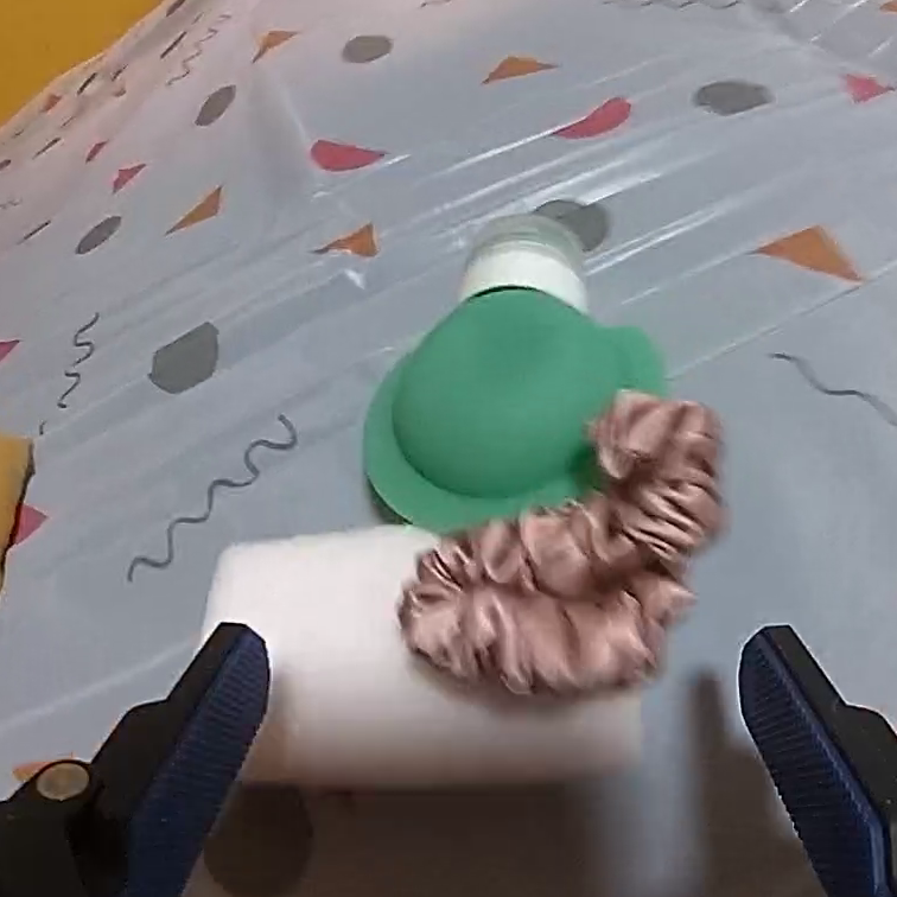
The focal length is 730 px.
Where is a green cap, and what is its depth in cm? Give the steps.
Position in the image: (478, 425)
Endpoints: (426, 528), (576, 311)
Size in the image = sqrt((576 - 426)^2 + (528 - 311)^2) = 264 px
Physical size: about 6.1 cm
Depth = focal length * physical size / size in the image = 730 * 6.1 / 264 = 16.9 cm
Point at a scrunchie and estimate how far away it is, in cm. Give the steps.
Position in the image: (557, 602)
Endpoints: (459, 678), (716, 467)
Size in the image = sqrt((716 - 459)^2 + (678 - 467)^2) = 333 px
Physical size: about 5.8 cm
Depth = focal length * physical size / size in the image = 730 * 5.8 / 333 = 12.7 cm
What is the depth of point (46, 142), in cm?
54.0
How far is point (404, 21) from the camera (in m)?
0.356
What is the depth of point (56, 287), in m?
0.322
